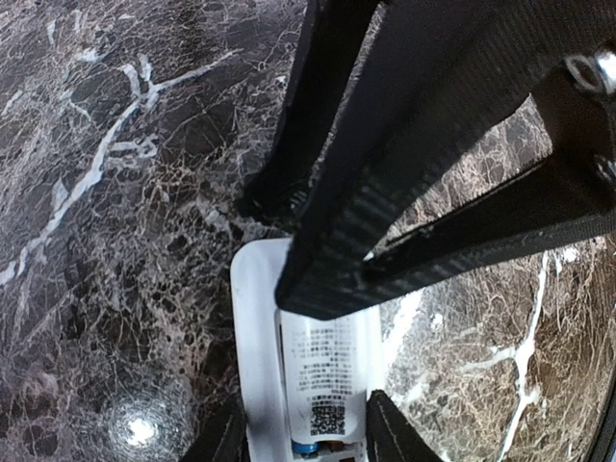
Input: How much distance separates the camera from the surface at (174, 376)?
(a) 57 millimeters
(b) 31 millimeters
(c) 105 millimeters
(d) 17 millimeters
Output: c
Input: How much distance separates the camera from the surface at (522, 366)?
(a) 61 millimeters
(b) 28 millimeters
(c) 131 millimeters
(d) 286 millimeters
Output: c
Input: How much distance separates the camera from the battery at (322, 384)?
(a) 89 millimeters
(b) 63 millimeters
(c) 32 millimeters
(d) 45 millimeters
Output: a
